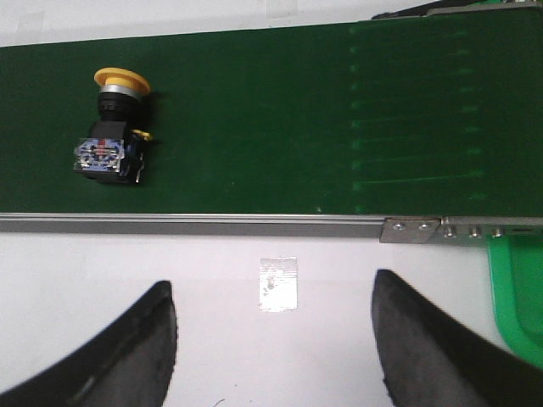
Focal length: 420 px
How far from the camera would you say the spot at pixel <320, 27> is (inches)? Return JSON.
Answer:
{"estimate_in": 12.5}
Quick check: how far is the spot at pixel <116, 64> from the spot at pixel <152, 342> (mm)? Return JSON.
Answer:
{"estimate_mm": 298}
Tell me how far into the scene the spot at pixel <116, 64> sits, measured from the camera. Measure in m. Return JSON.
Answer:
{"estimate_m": 0.339}
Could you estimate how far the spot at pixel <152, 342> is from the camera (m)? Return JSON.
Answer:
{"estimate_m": 0.093}
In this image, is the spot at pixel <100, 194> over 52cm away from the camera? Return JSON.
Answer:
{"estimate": false}
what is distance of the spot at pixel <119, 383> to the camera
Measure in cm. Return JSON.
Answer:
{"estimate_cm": 7.5}
